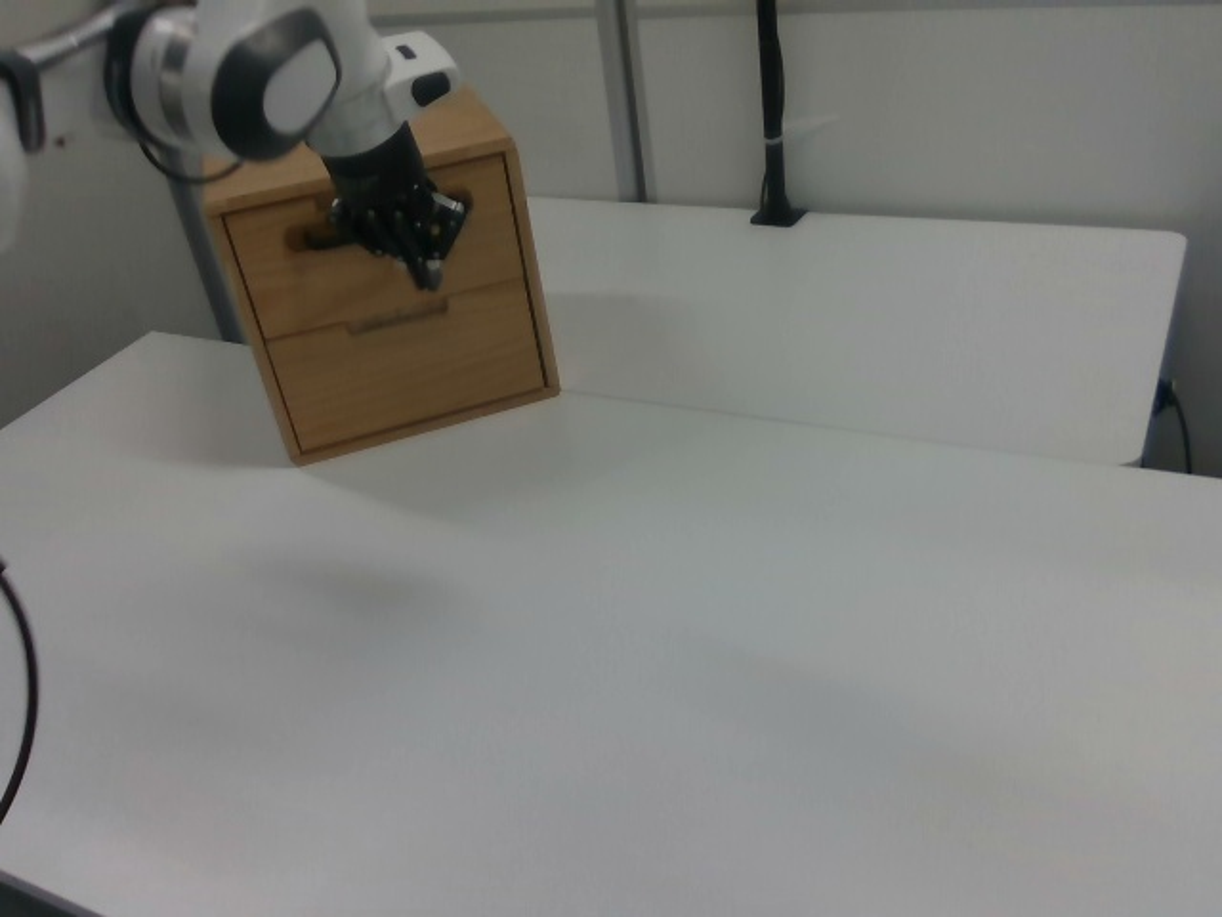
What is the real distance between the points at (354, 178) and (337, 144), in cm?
4.0
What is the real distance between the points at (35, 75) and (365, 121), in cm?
22.4
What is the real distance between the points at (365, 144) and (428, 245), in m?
0.143
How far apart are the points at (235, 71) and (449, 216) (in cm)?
25.0
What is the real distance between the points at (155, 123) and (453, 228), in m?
0.259
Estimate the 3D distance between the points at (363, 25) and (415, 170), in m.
0.131
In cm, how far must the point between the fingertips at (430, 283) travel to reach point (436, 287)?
1.3
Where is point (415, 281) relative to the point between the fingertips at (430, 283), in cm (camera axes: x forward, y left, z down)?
-1.3, 1.2, 0.0
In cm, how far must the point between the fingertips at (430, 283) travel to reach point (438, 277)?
2.2
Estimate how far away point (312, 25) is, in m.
0.777
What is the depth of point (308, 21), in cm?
77.6
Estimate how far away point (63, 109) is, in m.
0.767
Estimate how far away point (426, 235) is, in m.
1.018
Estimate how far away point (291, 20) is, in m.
0.768
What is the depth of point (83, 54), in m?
0.775
